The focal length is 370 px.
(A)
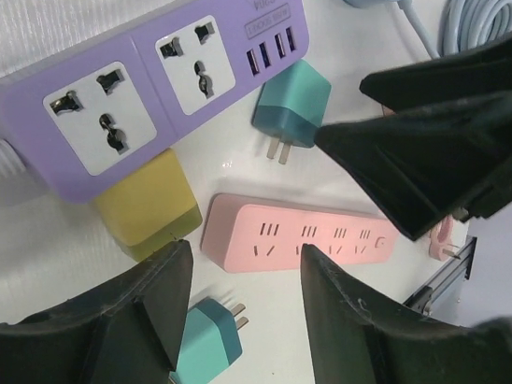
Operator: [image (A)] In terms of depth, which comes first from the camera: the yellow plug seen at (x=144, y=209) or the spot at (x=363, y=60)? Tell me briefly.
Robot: Should be the yellow plug seen at (x=144, y=209).
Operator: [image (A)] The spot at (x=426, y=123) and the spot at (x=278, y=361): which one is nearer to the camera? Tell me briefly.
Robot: the spot at (x=426, y=123)
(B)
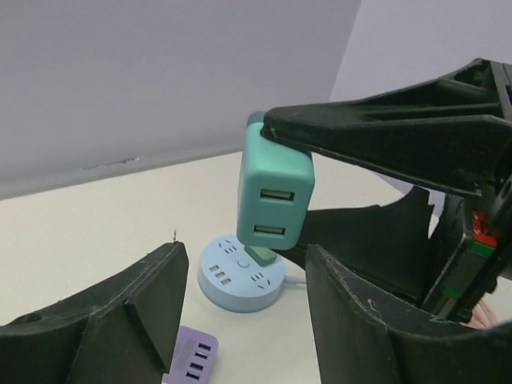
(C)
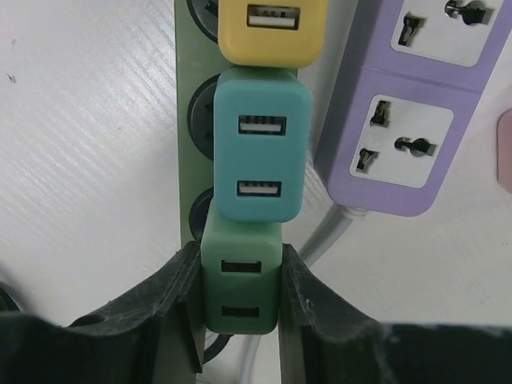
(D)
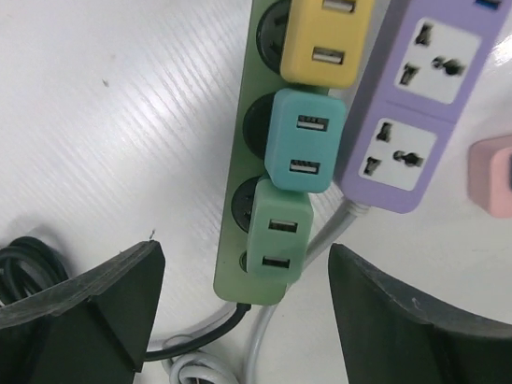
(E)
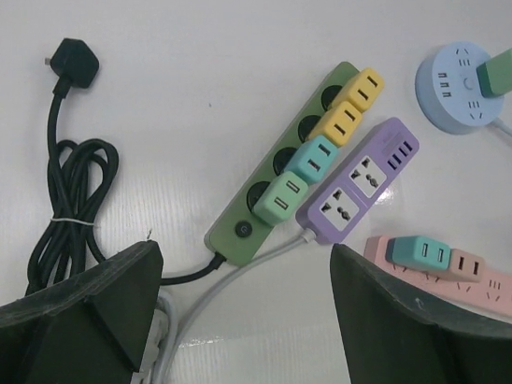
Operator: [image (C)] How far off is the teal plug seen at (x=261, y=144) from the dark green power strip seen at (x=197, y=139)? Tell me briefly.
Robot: Close to 2.1 inches.
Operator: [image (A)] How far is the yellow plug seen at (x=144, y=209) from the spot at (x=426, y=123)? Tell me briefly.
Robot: ~5.4 inches
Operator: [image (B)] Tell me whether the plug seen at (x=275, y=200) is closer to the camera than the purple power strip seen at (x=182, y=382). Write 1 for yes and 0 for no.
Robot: 1
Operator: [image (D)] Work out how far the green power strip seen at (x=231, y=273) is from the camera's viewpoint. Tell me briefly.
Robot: Maybe 8.8 inches.
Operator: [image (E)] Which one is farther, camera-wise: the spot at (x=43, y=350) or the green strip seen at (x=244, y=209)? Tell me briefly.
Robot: Probably the green strip seen at (x=244, y=209).
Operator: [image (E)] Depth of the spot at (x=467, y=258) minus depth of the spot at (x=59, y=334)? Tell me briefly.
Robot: Around 10.8 inches, I think.
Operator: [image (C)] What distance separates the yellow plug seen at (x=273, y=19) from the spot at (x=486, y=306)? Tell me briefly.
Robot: They're about 8.8 inches apart.
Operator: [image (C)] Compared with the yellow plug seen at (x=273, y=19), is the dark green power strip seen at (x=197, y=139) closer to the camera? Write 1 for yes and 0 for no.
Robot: 0
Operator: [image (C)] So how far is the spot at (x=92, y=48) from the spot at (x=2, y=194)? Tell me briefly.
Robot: About 3.6 inches apart.
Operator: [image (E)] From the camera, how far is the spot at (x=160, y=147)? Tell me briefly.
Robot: Estimated at 14.3 inches.
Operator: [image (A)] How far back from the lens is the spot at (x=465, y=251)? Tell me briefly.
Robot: About 27.5 inches from the camera.
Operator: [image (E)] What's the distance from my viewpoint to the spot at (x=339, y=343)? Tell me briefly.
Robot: 14.8 inches.
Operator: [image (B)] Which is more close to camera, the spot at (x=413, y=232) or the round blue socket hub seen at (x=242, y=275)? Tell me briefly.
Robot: Looks like the spot at (x=413, y=232).
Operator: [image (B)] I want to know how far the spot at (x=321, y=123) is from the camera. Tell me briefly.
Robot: Maybe 5.1 inches.
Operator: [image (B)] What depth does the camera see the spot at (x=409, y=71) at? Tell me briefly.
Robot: Estimated at 28.2 inches.
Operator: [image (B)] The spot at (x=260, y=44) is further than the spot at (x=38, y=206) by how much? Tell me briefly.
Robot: About 6.7 inches.
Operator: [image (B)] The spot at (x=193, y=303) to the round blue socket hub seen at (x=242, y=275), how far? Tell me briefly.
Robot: 2.6 inches or so.
